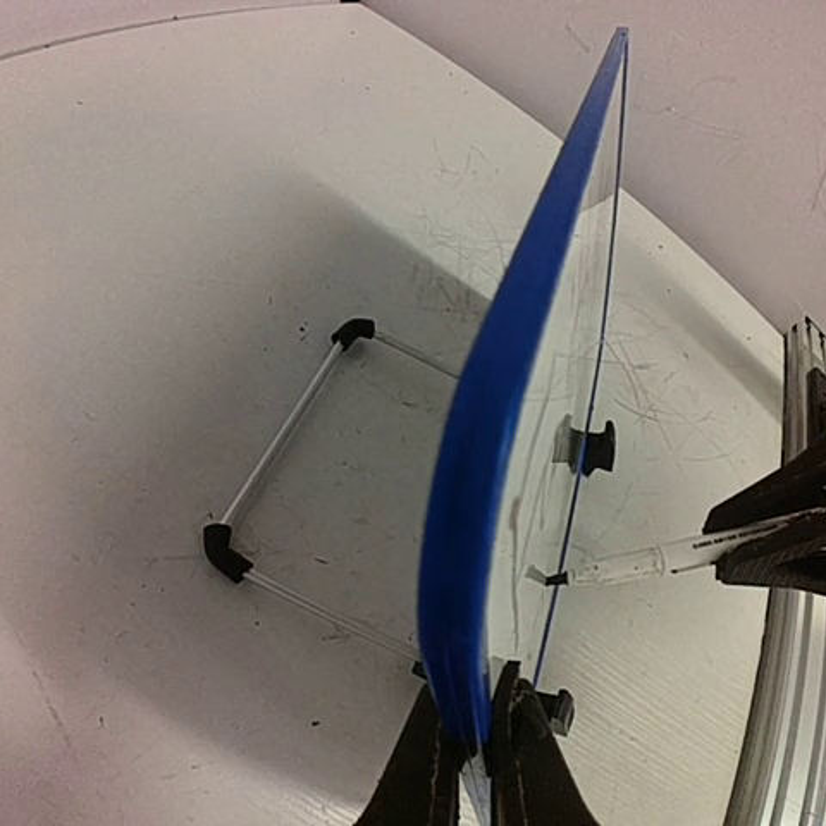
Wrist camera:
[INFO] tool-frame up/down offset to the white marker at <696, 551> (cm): 2.4 down
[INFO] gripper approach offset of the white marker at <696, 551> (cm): 6.7
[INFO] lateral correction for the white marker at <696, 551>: right
